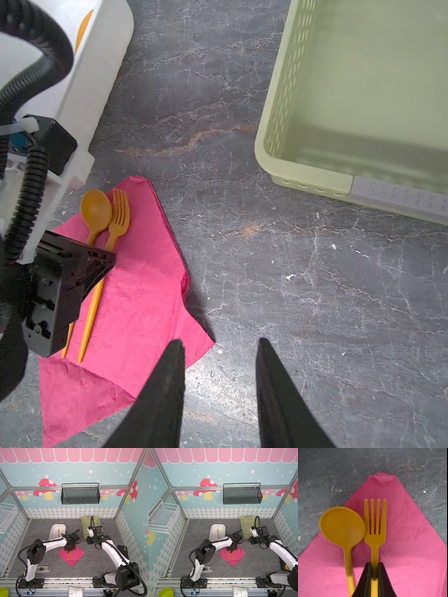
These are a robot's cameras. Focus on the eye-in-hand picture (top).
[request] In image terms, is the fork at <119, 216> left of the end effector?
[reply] Yes
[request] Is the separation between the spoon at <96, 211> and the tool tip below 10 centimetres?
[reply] No
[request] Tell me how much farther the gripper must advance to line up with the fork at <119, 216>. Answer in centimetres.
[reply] 18.6 centimetres
